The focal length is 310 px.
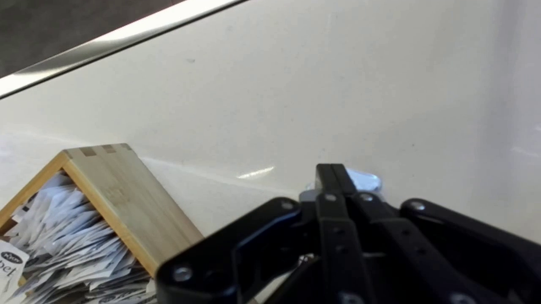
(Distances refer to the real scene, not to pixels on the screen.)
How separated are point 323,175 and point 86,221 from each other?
5.71 inches

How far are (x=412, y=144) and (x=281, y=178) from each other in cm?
9.4

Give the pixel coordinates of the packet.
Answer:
(367,182)

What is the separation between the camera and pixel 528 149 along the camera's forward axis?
201 mm

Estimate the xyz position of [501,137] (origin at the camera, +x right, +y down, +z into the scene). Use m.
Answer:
(0.150, -0.011, 0.203)

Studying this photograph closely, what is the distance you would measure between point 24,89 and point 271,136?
21.2cm

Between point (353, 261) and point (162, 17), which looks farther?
point (162, 17)

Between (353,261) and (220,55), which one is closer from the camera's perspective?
(353,261)

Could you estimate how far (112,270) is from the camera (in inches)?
7.02

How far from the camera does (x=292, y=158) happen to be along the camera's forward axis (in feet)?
0.745

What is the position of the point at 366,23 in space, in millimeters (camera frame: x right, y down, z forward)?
(63, -87, 209)

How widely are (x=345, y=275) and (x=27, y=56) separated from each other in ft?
4.663

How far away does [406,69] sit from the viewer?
20.8 centimetres

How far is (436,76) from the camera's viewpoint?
20.5cm

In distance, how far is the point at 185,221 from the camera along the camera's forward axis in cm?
23.8

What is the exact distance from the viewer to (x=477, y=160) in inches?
8.15

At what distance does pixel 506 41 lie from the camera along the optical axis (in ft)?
0.644

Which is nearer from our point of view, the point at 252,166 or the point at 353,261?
the point at 353,261
